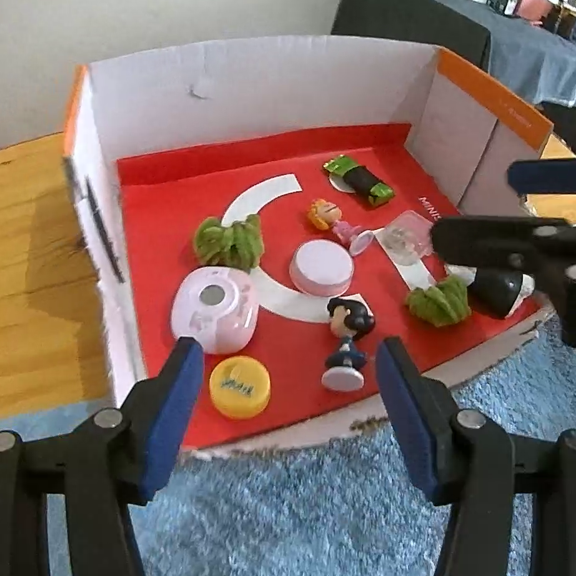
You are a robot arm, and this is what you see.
Q1. Please work out how wide the yellow cap is.
a: 0.4 in
b: 2.3 in
c: 1.3 in
d: 0.7 in
A1. c

Q2. Which of the two, the blue fuzzy mat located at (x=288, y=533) or the open cardboard box, is further from the camera?
a: the blue fuzzy mat
b: the open cardboard box
A2. b

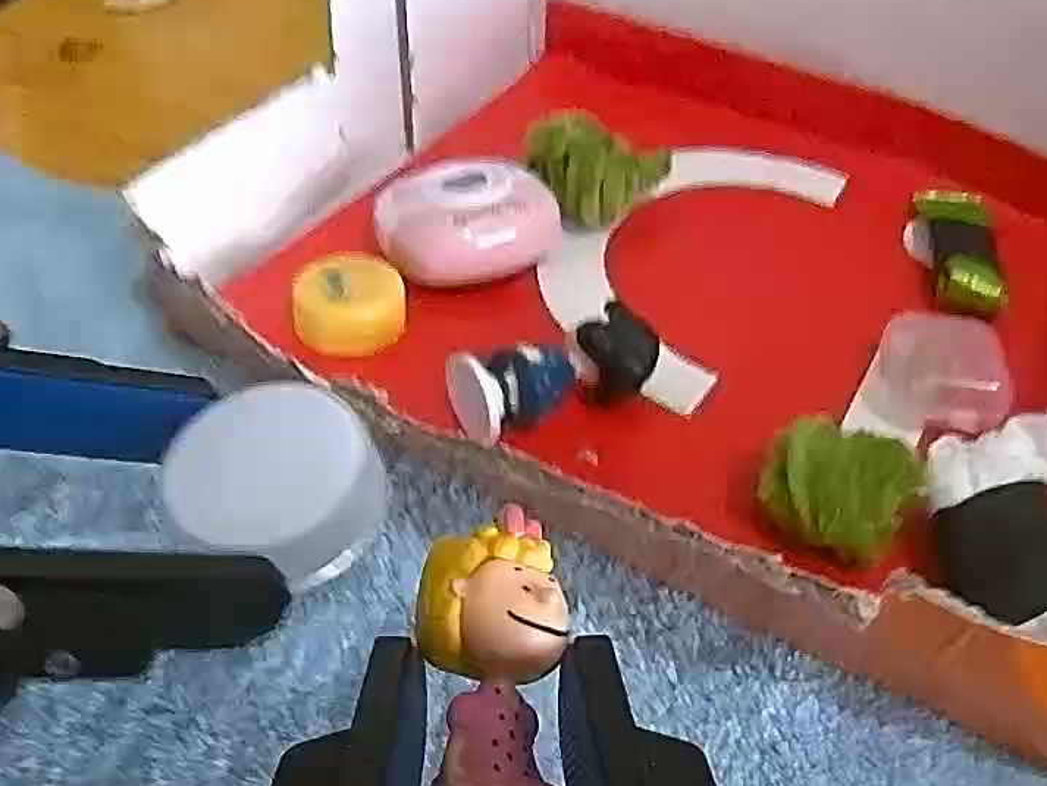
Q3. Please work out how wide the pink round case is.
a: 4.2 in
b: 2.2 in
A3. b

Q4. Which of the two, the pink round case or the blonde girl figurine located at (x=494, y=675), is further from the camera?
a: the pink round case
b: the blonde girl figurine
A4. a

